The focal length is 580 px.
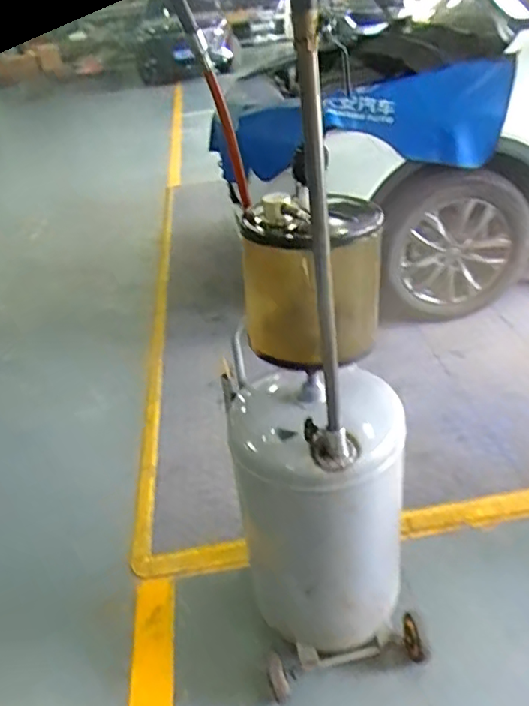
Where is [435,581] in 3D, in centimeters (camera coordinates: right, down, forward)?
(48.6, 64.7, 165.5)

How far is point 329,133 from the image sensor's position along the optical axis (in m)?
2.137

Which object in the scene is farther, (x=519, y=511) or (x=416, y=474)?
(x=416, y=474)

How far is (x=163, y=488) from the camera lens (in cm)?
208.2

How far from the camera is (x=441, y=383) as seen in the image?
7.794 ft

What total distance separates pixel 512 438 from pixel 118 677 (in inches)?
59.36

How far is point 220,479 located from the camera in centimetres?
207.2

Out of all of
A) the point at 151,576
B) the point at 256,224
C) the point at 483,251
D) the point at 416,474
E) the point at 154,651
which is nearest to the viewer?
the point at 256,224

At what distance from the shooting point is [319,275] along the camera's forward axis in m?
0.898

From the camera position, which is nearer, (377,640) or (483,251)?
(377,640)

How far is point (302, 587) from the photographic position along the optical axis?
135.9 centimetres

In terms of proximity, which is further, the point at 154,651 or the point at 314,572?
the point at 154,651

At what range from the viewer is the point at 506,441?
6.892 feet

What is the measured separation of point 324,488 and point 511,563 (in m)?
0.898

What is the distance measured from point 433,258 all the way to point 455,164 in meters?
0.482

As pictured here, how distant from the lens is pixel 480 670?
1414 millimetres

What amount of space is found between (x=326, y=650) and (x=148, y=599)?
560 mm

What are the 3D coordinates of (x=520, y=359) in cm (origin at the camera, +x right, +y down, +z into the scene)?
(109.3, 2.8, 246.8)

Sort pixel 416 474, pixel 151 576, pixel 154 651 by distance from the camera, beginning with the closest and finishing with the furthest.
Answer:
pixel 154 651
pixel 151 576
pixel 416 474

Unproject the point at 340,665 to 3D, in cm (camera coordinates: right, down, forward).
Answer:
(18.9, 77.9, 145.7)

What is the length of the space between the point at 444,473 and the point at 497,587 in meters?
0.463

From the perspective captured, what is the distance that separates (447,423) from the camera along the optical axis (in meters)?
2.144

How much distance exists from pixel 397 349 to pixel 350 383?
1.163 metres
